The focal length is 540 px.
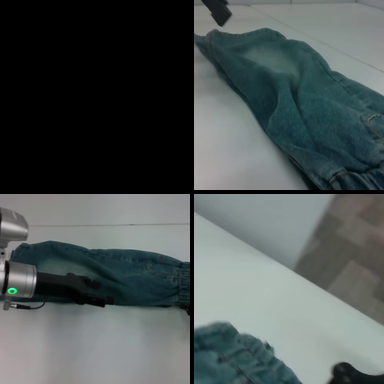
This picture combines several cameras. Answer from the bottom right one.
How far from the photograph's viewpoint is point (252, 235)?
2.560 ft

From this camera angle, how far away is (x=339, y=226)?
127.01 inches

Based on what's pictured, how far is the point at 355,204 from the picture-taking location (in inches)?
153.99

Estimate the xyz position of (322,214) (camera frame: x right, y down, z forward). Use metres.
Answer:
(0.044, -0.101, 0.739)

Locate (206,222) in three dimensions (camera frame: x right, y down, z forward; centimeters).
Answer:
(-11.9, -9.7, 77.8)

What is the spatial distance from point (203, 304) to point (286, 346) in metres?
0.097

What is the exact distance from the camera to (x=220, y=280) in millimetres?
628

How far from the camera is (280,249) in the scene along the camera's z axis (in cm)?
77.1

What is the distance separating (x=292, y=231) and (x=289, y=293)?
4.25 inches

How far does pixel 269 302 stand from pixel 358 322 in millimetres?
135

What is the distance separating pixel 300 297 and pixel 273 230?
12.3 cm

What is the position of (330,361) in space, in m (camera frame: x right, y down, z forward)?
(0.043, 0.077, 0.579)

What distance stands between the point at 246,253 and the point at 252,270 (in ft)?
0.171

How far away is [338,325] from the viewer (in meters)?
0.671

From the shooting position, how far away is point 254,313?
1.951 ft

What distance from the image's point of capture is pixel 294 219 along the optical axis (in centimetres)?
75.2

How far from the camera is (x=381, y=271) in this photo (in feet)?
9.300
